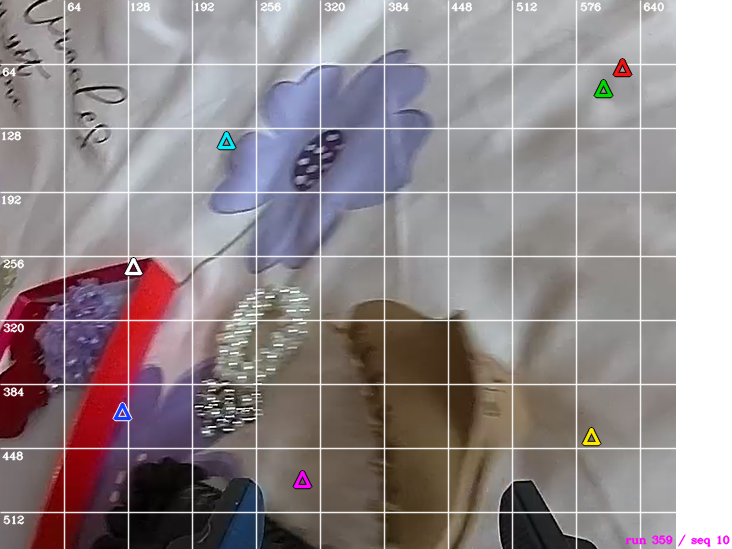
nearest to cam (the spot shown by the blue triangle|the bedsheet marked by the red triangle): the bedsheet marked by the red triangle
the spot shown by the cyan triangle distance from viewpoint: 38.6 centimetres
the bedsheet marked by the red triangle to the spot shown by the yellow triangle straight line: 19.6 centimetres
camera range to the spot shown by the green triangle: 23.2 centimetres
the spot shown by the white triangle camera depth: 34.1 centimetres
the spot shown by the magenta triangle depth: 19.5 centimetres
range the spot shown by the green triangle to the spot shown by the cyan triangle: 26.5 centimetres
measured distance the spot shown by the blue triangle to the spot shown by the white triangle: 10.1 centimetres
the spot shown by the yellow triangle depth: 14.5 centimetres
